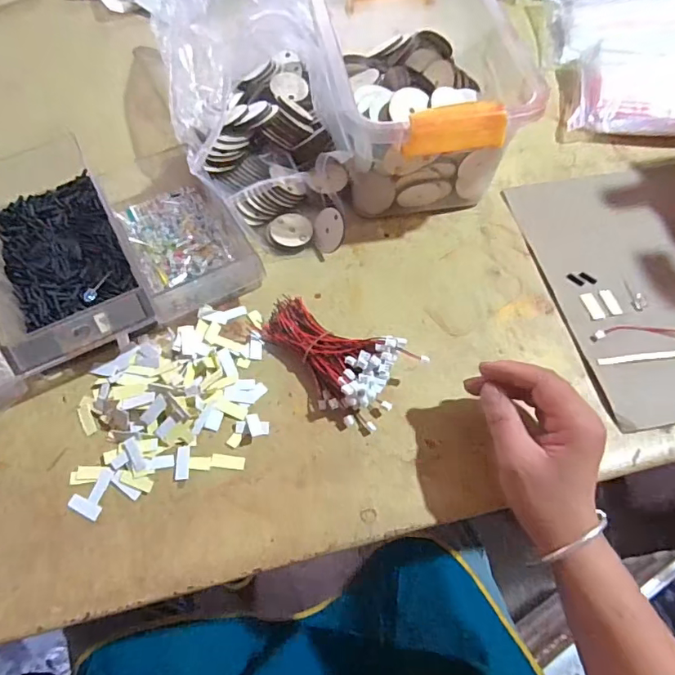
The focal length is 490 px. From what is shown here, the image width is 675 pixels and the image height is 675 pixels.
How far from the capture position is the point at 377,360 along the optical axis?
1.352 ft

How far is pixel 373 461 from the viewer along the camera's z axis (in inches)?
16.01

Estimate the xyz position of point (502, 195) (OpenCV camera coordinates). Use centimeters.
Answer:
(17.7, -15.3, 55.8)

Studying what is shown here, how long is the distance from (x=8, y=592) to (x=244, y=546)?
7.00 inches

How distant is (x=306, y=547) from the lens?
1.220 ft

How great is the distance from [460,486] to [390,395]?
0.307 feet

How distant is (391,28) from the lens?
584 millimetres

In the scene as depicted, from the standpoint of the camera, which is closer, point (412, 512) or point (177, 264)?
point (412, 512)

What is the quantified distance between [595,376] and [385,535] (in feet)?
0.772

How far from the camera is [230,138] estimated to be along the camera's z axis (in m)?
0.508

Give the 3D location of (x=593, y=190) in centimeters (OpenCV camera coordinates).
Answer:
(27.5, -15.7, 56.2)

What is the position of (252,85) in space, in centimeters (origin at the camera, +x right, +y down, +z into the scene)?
(-10.0, -28.9, 57.0)

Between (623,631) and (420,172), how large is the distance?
40.4cm

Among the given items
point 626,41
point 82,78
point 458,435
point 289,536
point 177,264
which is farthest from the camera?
point 626,41

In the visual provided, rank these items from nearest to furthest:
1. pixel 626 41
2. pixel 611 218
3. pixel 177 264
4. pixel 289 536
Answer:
pixel 289 536 < pixel 177 264 < pixel 611 218 < pixel 626 41

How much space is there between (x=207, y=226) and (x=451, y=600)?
48.3 cm

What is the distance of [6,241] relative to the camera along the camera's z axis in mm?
484

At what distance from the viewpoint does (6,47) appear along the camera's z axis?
2.218 ft

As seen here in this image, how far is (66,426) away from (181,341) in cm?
12.3

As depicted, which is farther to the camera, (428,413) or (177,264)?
(177,264)

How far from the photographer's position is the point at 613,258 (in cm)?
51.9

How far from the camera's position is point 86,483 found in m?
0.385

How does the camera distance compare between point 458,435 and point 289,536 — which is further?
point 458,435
